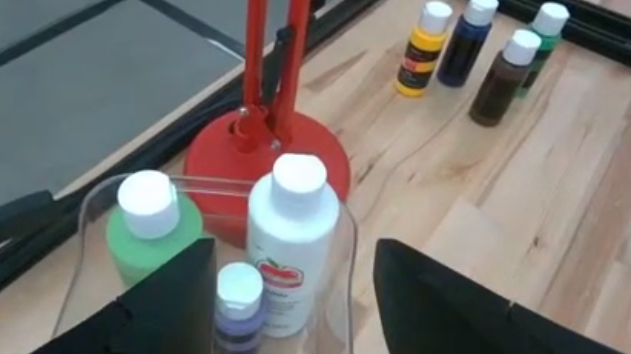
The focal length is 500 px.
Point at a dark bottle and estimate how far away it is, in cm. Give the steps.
Location: (508, 69)
Opposite edges: (481, 123), (530, 31)
Apparent span = sqrt((530 - 481)**2 + (123 - 31)**2) = 104 px
Physical span ~ 10.0 cm
Depth = focal length * physical span / apparent span = 500 * 10.0 / 104 = 48.1 cm
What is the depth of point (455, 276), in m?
0.085
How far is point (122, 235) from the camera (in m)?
0.251
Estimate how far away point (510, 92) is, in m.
0.483
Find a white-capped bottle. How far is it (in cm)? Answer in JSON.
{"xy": [294, 203], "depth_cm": 25.0}
